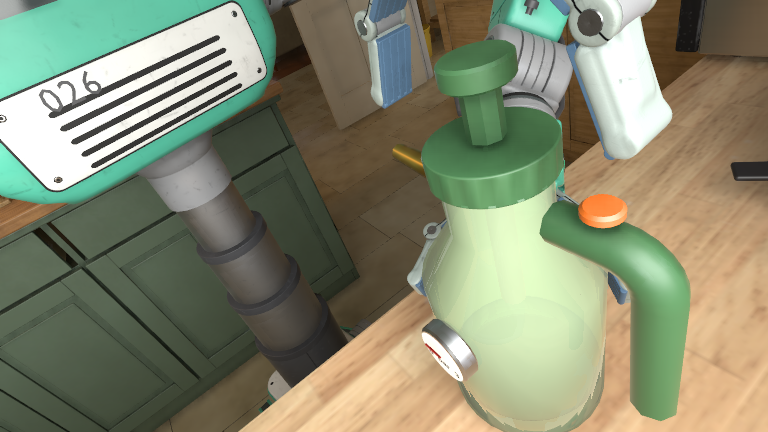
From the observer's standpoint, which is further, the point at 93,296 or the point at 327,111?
the point at 327,111

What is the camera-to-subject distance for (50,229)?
1111 mm

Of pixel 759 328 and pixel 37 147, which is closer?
pixel 759 328

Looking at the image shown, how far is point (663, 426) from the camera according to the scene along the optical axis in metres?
0.273

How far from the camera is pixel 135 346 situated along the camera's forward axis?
1.336 metres

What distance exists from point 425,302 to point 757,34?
1.901 ft

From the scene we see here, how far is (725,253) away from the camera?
1.176ft

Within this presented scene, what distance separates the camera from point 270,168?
1.381 meters

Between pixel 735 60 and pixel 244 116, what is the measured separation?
116.3 cm

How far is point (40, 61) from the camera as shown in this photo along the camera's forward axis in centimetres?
40.1

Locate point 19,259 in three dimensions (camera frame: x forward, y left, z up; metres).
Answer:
(1.079, 0.965, -0.115)

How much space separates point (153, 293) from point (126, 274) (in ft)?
0.353

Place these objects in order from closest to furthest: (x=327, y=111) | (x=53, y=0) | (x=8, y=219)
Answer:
(x=53, y=0) → (x=8, y=219) → (x=327, y=111)

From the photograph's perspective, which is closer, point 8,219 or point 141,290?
point 8,219

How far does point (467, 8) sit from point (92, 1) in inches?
73.33

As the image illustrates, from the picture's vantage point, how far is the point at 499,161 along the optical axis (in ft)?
0.606

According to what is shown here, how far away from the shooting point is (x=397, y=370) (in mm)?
366

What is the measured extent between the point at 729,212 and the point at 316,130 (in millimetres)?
3145

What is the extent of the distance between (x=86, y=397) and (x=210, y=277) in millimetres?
524

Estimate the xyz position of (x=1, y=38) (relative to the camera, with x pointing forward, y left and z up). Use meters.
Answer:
(0.379, 0.356, 0.165)

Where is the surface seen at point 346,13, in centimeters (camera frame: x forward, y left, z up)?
(285.7, 26.3, 142.0)

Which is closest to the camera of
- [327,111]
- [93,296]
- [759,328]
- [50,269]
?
[759,328]

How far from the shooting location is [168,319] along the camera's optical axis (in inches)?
53.84
